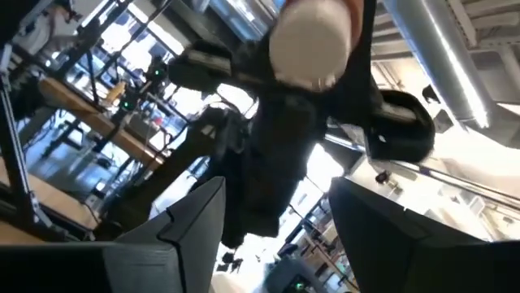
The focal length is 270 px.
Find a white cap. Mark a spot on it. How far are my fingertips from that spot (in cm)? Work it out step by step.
Where the fingertips would meet: at (284, 189), depth ≈ 10.9 cm
White cap: at (311, 35), depth ≈ 8.4 cm
Ahead = object depth − fingertip depth = 8.4 − 10.9 = -2.5 cm
Right of the fingertips ≈ 0.6 cm
Down from the fingertips ≈ -5.3 cm
Straight-line distance = √(ahead² + right² + down²) = √((-2.5)² + 0.6² + (-5.3)²) = 5.9 cm
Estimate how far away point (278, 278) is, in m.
3.480
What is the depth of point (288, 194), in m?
0.227
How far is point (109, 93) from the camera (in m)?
2.012
